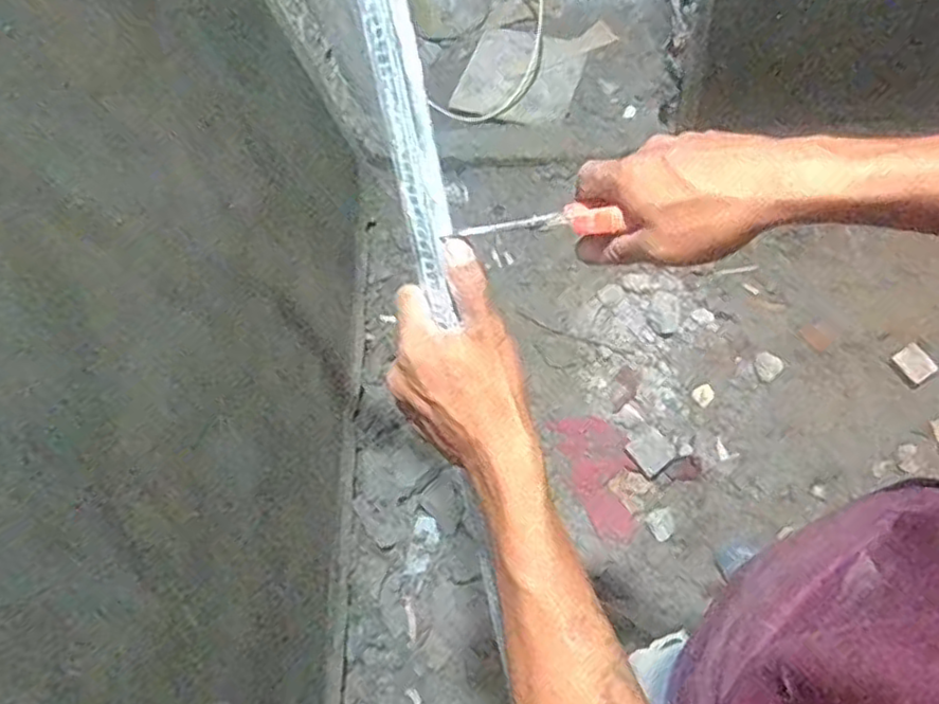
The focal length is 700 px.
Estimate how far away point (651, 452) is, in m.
1.405
